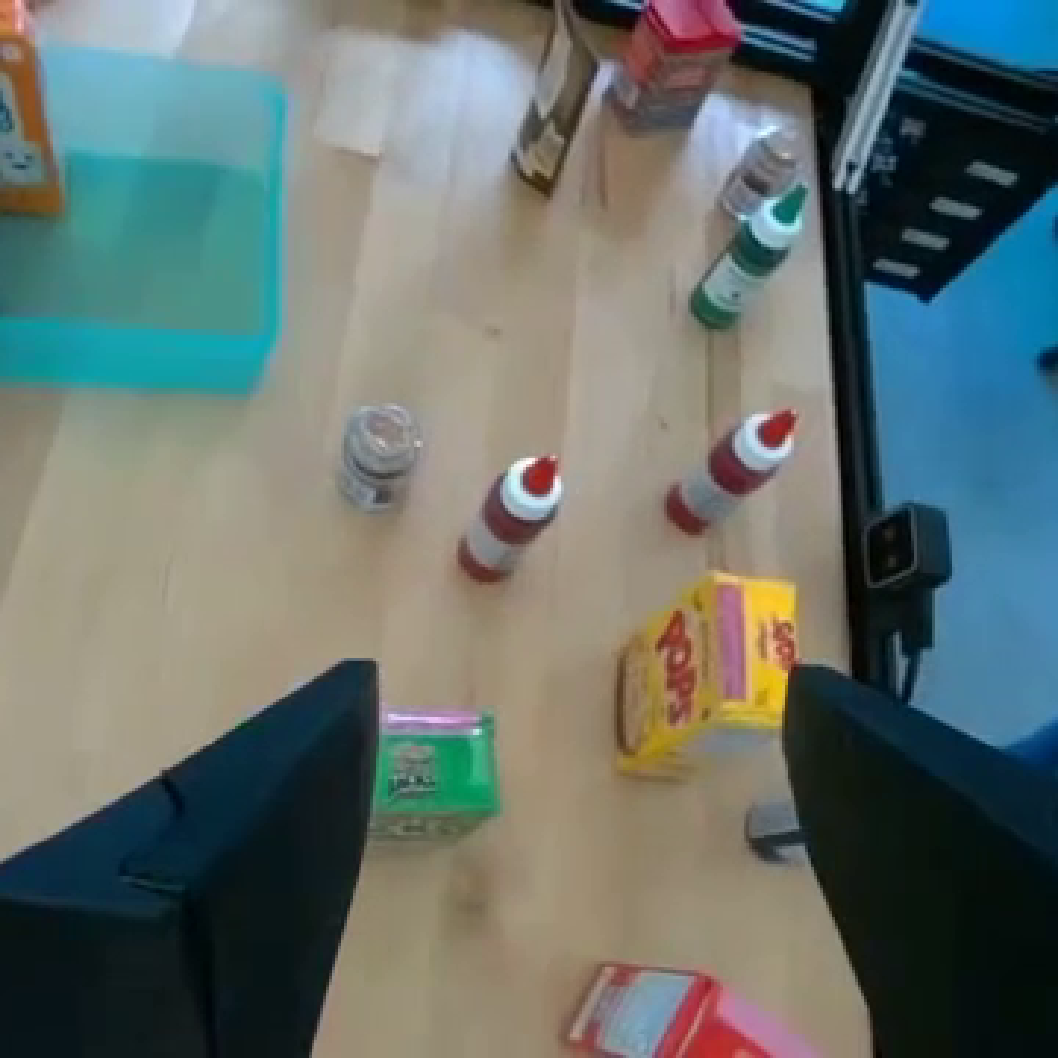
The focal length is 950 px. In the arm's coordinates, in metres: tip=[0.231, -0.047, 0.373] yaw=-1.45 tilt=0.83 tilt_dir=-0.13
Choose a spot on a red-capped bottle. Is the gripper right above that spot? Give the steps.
Red-capped bottle: pixel (524, 495)
Spot straight below the gripper: (300, 922)
Gap right in the image ≈ 0.081 m
Gap up in the image ≈ 0.184 m
Image right, in the arm's axes = (cos(yaw), sin(yaw)) = (cos(-1.45), sin(-1.45)) = (0.121, -0.993)
Image up, in the arm's axes = (-sin(yaw), cos(yaw)) = (0.993, 0.121)
Move = gap right * image right + gap up * image up = 0.081 * (0.121, -0.993) + 0.184 * (0.993, 0.121) = (0.193, -0.058) m
Goal = tip + move = (0.231, -0.047) + (0.193, -0.058) = (0.424, -0.105) m
Length of the move = sqrt(0.193^2 + (-0.058)^2) = 0.202 m
Lined up (within 0.02 m)? 0.202 >= 0.02, so no
